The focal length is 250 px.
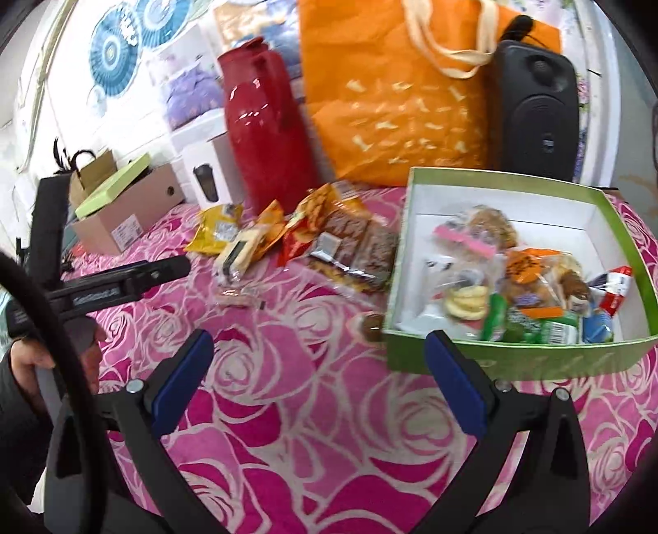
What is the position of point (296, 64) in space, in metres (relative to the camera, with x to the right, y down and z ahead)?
(-0.036, -0.332, 0.337)

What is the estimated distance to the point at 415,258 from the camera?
0.26 meters

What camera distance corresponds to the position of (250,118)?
0.33m

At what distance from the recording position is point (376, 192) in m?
0.37

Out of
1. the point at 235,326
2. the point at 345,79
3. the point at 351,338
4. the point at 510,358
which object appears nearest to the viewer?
the point at 510,358

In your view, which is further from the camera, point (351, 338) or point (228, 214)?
point (228, 214)

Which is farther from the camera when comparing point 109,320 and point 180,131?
point 180,131

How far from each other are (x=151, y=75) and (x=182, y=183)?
0.32 m

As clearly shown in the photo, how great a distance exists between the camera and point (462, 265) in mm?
197

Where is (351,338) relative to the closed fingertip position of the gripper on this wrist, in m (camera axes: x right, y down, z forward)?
(0.028, 0.033, 0.082)

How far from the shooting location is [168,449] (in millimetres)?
144

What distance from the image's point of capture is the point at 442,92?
26.1cm

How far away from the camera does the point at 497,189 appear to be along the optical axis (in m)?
0.23

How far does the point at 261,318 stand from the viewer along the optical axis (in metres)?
0.25

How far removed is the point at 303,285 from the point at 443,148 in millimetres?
277

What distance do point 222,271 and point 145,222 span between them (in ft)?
1.29

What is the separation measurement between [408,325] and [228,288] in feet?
0.69

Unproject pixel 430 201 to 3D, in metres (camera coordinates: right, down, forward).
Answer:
(0.140, -0.070, 0.286)

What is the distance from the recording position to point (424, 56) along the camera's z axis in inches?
9.07

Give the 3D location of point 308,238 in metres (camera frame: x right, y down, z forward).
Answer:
(-0.011, -0.024, 0.303)

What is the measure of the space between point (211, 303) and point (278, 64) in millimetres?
316

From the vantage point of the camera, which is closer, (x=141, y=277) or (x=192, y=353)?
(x=192, y=353)

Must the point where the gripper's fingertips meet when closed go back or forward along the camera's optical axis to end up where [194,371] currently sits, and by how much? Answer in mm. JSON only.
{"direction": "back", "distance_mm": 44}

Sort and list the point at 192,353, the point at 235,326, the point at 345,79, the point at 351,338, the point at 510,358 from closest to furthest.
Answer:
the point at 192,353 < the point at 510,358 < the point at 351,338 < the point at 235,326 < the point at 345,79

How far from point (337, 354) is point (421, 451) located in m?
0.11

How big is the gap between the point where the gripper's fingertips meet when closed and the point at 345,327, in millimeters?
98

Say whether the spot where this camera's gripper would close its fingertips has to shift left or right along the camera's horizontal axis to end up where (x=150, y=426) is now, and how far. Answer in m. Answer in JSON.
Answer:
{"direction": "left", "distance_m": 0.049}
